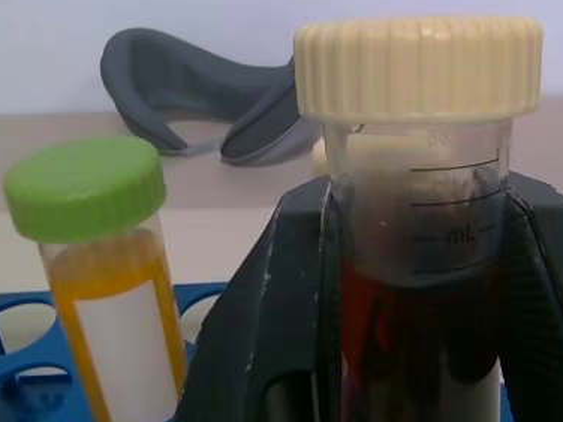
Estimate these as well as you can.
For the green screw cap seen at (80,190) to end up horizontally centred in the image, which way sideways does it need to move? right
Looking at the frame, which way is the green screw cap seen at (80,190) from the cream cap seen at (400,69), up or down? down
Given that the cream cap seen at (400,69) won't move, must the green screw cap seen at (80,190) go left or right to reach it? right
